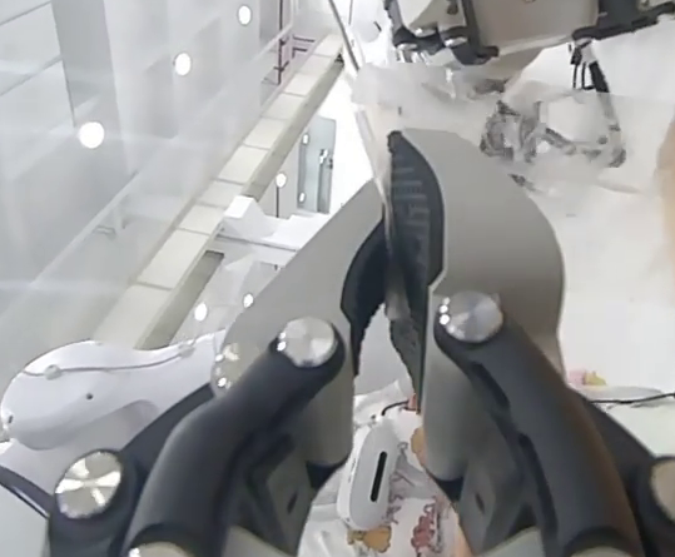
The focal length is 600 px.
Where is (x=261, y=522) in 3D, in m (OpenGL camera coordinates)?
(-0.010, -0.030, -0.081)

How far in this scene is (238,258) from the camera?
6.291m

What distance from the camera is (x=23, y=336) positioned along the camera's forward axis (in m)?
5.007

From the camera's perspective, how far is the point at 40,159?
471.9 cm

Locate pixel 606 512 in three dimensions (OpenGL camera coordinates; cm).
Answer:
(2.9, -2.5, -6.5)

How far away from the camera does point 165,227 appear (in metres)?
6.125

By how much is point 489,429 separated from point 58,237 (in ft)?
18.092

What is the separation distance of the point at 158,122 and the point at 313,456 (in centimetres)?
607.0

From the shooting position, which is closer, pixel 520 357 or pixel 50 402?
pixel 520 357

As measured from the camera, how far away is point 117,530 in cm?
7.5

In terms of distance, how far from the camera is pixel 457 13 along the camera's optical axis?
190 millimetres

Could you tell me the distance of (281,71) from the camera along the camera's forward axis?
7088mm

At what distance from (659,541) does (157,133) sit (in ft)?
20.113

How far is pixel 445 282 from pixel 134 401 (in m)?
0.546

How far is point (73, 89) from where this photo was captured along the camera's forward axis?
188.56 inches

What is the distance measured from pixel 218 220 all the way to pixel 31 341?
1918 millimetres

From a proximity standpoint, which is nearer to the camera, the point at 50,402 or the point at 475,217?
the point at 475,217

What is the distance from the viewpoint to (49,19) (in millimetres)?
4373

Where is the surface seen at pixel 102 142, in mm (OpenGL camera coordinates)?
(-2039, 1178, -5181)
